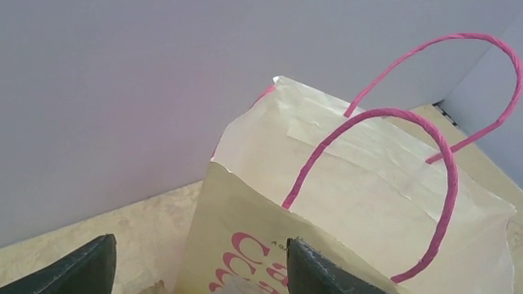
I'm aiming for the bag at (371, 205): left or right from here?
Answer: right
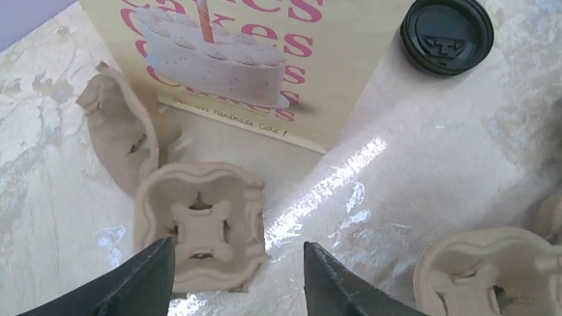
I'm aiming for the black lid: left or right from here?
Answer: right
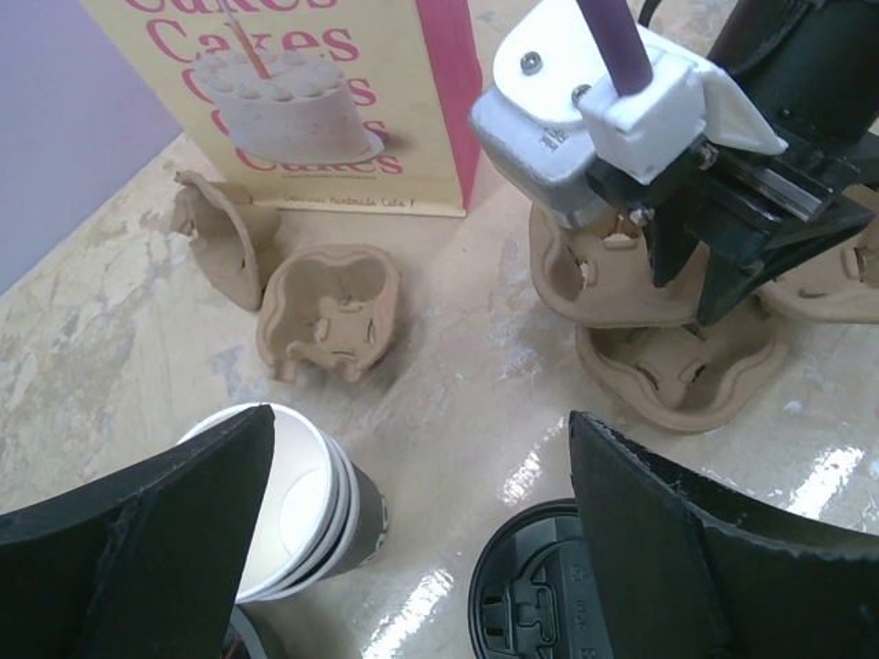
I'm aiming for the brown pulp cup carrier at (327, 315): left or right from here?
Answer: left
